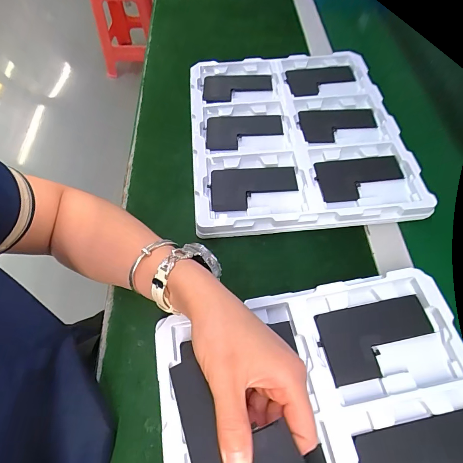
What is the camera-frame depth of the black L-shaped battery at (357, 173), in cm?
39.4
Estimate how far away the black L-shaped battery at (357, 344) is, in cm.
29.7
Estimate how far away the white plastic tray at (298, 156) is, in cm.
43.8
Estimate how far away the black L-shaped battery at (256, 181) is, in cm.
39.0
